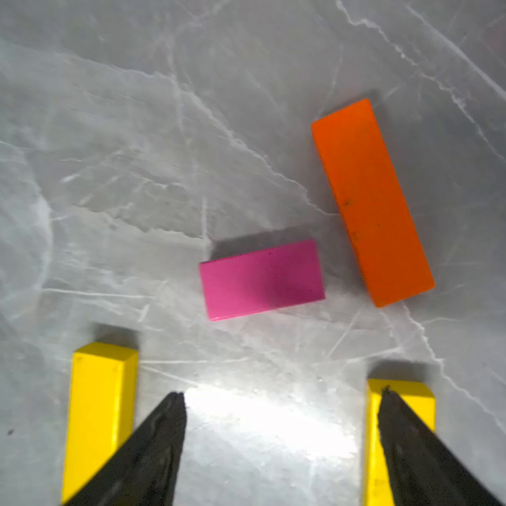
Question: Still short of the orange bar after the jaws advance 200 millimetres straight ahead?
Answer: no

Question: Still short of the magenta half-block after the jaws advance 90 millimetres straight ahead?
Answer: no

Question: How far left or right should I steer the arm to line up with the orange bar? Roughly is fine.
Answer: Maybe 48 millimetres right.

Question: Which side of the fingers is the magenta half-block on, and how far over? Roughly is fine.
Answer: It's 5 millimetres left.

